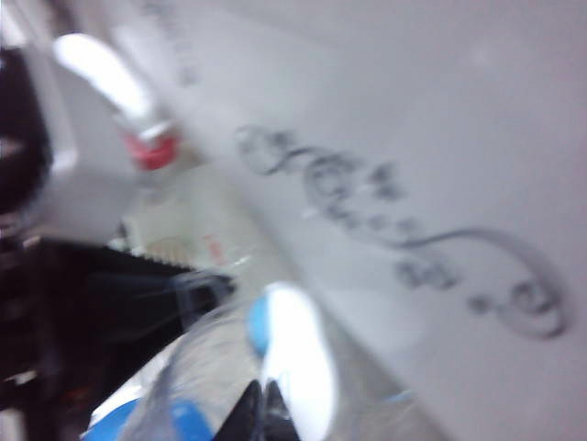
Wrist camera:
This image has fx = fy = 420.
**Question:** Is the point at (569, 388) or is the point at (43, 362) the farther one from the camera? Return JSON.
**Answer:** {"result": "point at (43, 362)"}

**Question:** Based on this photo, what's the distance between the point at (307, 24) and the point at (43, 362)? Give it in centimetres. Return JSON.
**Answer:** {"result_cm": 12.2}

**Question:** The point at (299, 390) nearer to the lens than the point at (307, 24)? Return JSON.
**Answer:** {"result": false}

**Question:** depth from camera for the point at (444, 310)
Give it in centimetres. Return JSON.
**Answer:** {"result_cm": 8.2}

